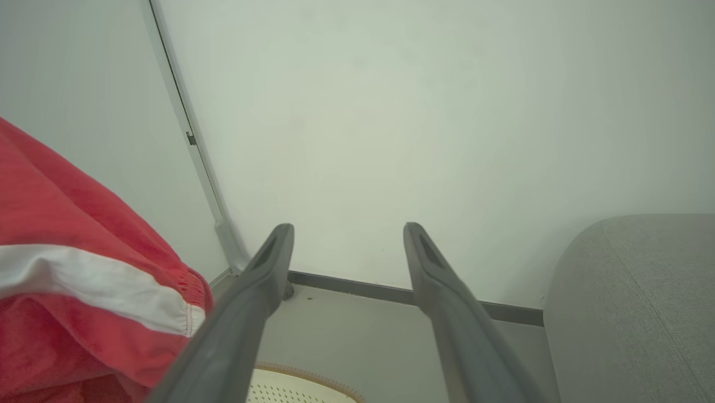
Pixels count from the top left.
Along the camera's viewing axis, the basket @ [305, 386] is 441 millimetres out.
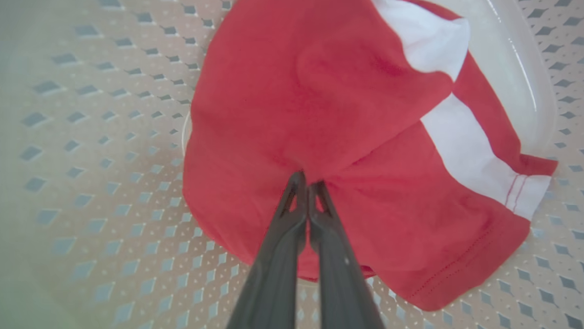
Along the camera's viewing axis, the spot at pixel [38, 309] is 94 millimetres out.
